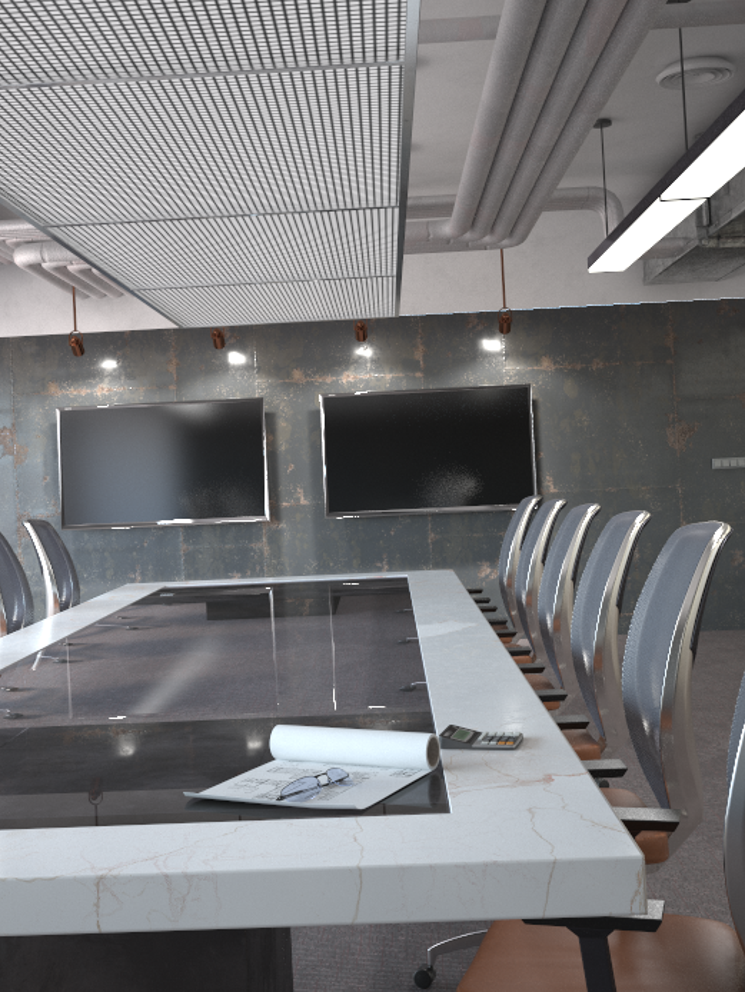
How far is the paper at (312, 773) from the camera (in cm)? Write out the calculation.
Endpoints: (186, 792), (439, 744)
Actual span ≈ 48.6 cm
Apparent span = √((439 − 186)² + (792 − 744)²) = 258 px
Focal length ≈ 1270 px
Distance = focal length × actual span / apparent span = 1270 × 48.6 / 258 = 239.2 cm
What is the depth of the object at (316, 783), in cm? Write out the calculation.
Endpoints: (277, 800), (345, 770)
Actual span ≈ 13.5 cm
Apparent span = √((345 − 277)² + (800 − 770)²) = 74 px
Distance = focal length × actual span / apparent span = 1270 × 13.5 / 74 = 231.7 cm
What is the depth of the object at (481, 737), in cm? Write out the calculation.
Endpoints: (439, 735), (521, 742)
Actual span ≈ 17.2 cm
Apparent span = √((521 − 439)² + (742 − 735)²) = 82 px
Distance = focal length × actual span / apparent span = 1270 × 17.2 / 82 = 266.4 cm
